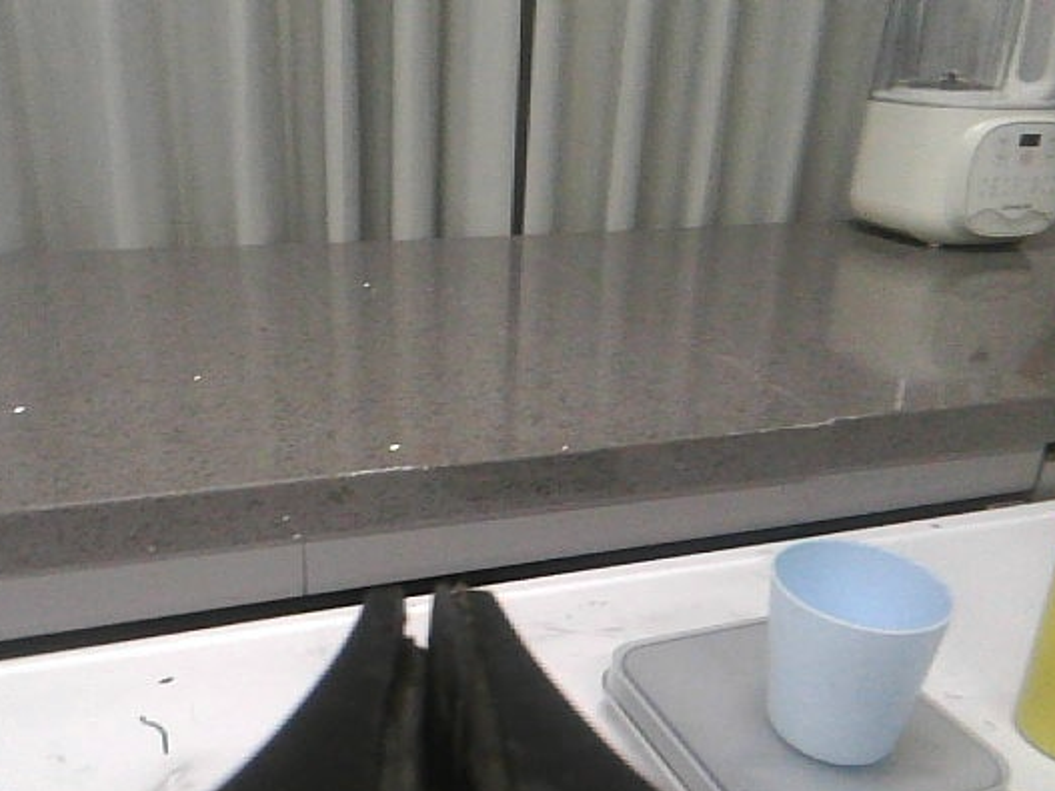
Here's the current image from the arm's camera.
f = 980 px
Lengthwise, the cup located at (845, 679) comes in at around 4.0 inches.
As the crow flies, the cup located at (845, 679) to the white appliance located at (965, 151) is 37.3 inches.
